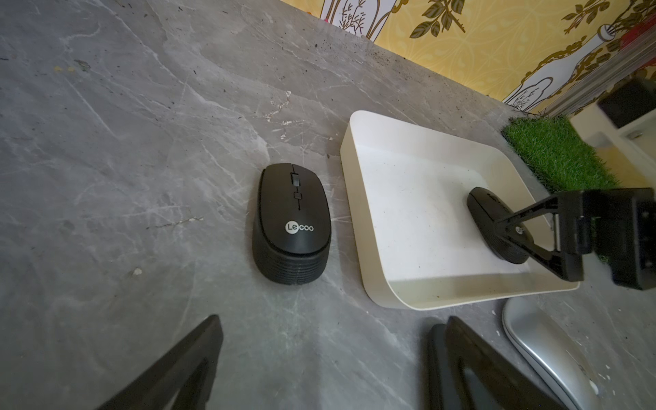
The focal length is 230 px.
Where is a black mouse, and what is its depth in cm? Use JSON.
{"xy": [292, 231], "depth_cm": 15.9}
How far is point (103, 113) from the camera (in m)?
0.178
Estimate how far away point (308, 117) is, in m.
0.273
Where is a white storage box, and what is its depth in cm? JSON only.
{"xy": [413, 169], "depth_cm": 30.3}
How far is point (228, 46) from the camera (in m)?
0.276
